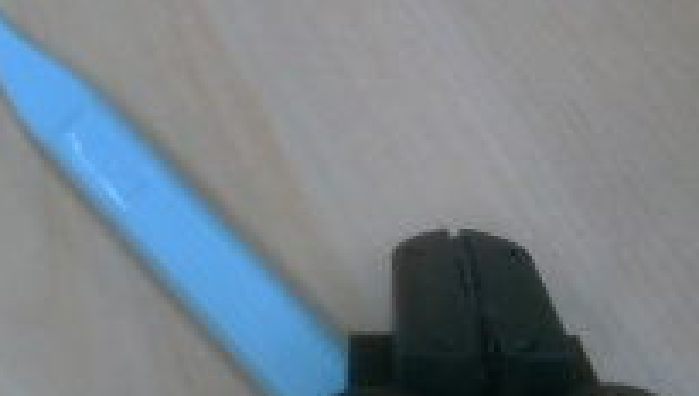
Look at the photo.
Q1. Camera distance of the spot at (434, 35)?
A1. 13.3 cm

Q2. need distance the spot at (417, 165) to the blue handle near (124, 182)
A2. 4.9 cm

Q3. Depth ordering question: the spot at (468, 295) in front of the spot at (25, 223) relative to the camera? Return a boolean.
A3. True

Q4. How far does the camera sit from the spot at (417, 165)?
A4. 12.4 cm

Q5. Could you work out the distance between the spot at (305, 59) and the spot at (468, 295)?
A5. 6.3 cm

Q6. In this picture, how far from the camera is the blue handle near (124, 182)?
A6. 12.6 cm

